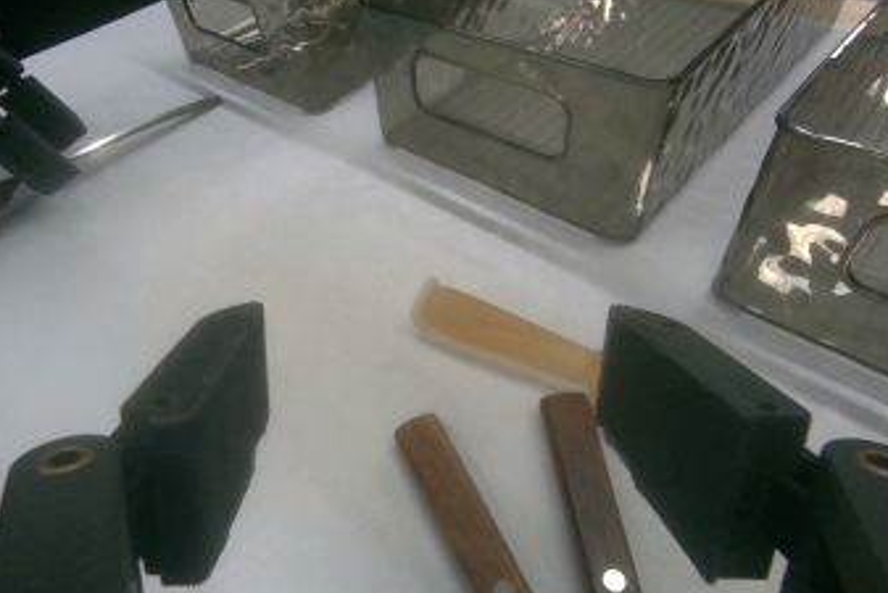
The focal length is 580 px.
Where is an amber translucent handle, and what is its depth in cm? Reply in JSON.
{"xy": [457, 317], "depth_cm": 21.7}
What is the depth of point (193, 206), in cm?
30.6
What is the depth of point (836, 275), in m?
0.183
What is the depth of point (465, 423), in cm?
20.2
